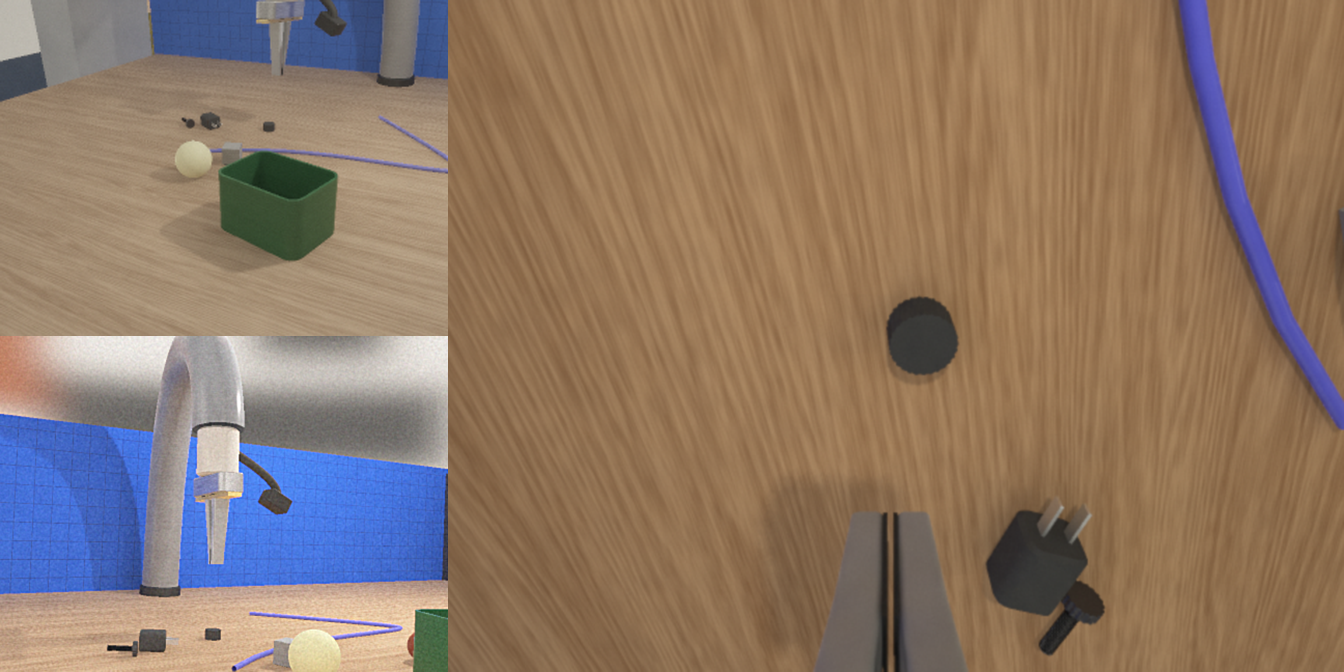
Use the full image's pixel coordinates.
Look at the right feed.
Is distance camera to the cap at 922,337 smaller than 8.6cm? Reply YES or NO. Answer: NO
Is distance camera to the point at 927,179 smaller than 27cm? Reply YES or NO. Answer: YES
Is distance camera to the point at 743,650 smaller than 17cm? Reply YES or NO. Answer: NO
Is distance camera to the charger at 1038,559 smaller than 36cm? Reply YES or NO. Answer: YES
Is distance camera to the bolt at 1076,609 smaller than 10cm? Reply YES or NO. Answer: NO
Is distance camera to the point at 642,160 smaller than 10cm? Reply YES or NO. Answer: NO
